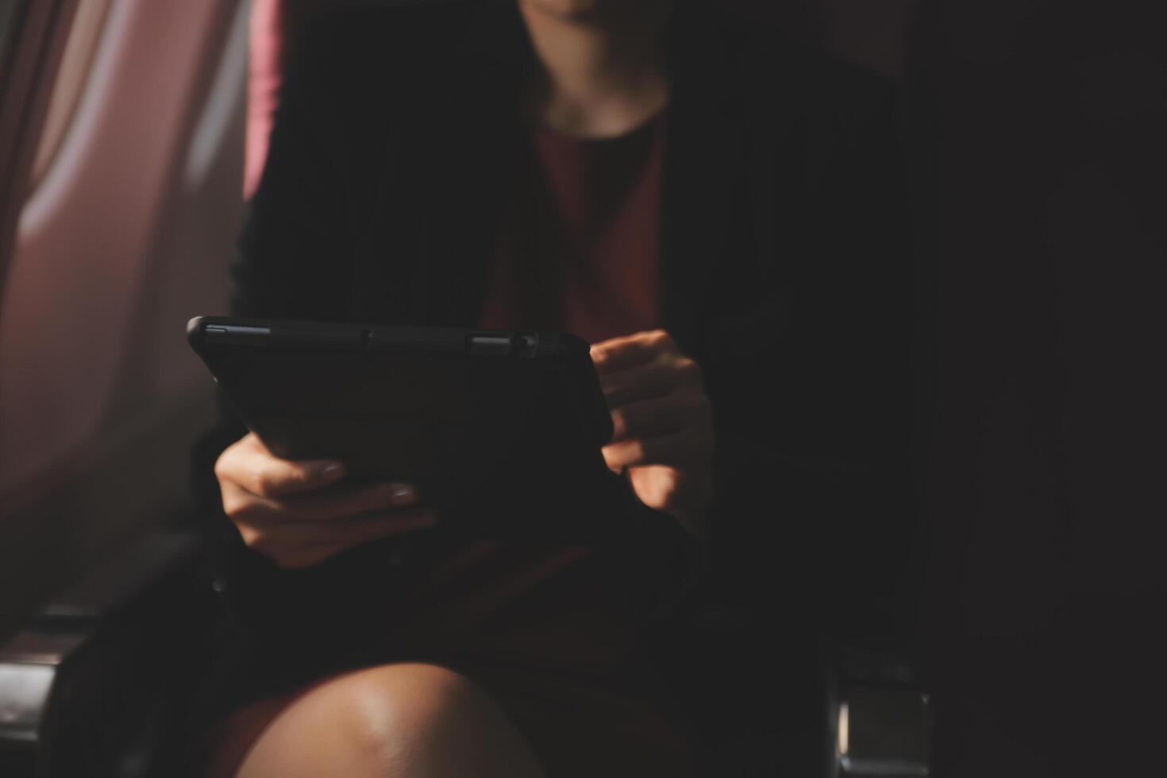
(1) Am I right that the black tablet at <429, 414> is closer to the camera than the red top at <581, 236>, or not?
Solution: Yes.
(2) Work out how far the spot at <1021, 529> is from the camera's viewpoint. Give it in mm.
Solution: 1246 mm.
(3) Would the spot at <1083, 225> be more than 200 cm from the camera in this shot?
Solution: No.
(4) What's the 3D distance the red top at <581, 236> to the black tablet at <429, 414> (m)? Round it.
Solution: 0.36 m.
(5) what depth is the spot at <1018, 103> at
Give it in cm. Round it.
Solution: 124 cm.
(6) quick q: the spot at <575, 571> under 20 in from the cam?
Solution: No.
